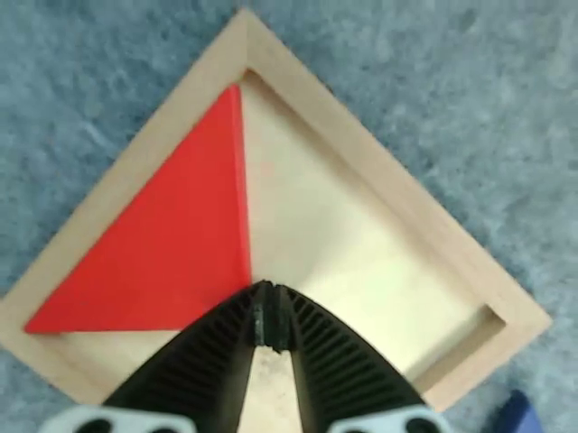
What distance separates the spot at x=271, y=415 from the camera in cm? 13.7 cm or so.
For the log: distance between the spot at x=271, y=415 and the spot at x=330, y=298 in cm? Straight line: 4.7 cm.
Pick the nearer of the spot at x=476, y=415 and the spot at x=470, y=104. The spot at x=470, y=104 is closer.
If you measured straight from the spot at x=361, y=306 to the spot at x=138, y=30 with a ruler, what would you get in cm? approx 10.1 cm
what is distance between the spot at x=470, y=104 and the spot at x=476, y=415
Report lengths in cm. 10.2 cm or so.
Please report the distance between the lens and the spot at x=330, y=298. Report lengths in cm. Maybe 12.5 cm.
